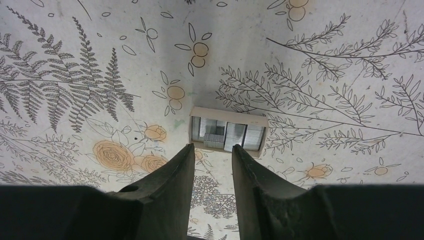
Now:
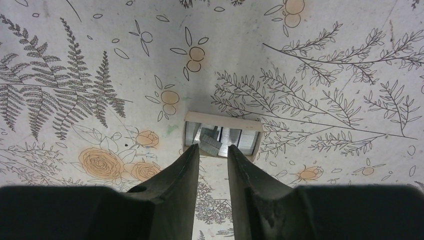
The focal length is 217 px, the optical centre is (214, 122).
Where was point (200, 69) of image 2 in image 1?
[204, 64]
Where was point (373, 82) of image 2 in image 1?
[385, 77]
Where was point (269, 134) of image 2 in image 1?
[275, 130]
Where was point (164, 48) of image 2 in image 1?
[169, 44]
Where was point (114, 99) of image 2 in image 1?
[123, 94]
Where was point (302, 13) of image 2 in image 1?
[307, 6]
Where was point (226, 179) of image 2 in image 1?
[232, 174]
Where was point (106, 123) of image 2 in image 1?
[117, 117]
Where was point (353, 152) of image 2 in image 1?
[364, 150]
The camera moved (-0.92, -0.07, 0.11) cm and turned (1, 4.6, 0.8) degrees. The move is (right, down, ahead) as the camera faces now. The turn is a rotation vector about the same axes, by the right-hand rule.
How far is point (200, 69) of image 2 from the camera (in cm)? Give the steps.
Same point in image 1: (204, 64)
Lens distortion: small
Without the rotation = (204, 64) rotated by (-1, -4.6, -0.8) degrees = (186, 68)
Shift in x = 186 - 200 = -14 px
Pixels from centre = 186 - 214 = -28 px
Depth = (focal length * move right - pixels from centre * move ahead) / shift = (217 * (-0.92) - (-28) * 0.11) / (-14) = (-199.64 - (-3.08)) / (-14) = -196.56 / (-14) = 14.0 cm
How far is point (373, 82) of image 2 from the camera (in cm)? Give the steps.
Same point in image 1: (385, 77)
Lens distortion: small
Without the rotation = (385, 77) rotated by (-1, -4.6, -0.8) degrees = (357, 81)
Shift in x = 357 - 373 = -16 px
Pixels from centre = 357 - 214 = 143 px
Depth = (focal length * move right - pixels from centre * move ahead) / shift = (217 * (-0.92) - 143 * 0.11) / (-16) = (-199.64 - 15.73) / (-16) = -215.37 / (-16) = 13.5 cm
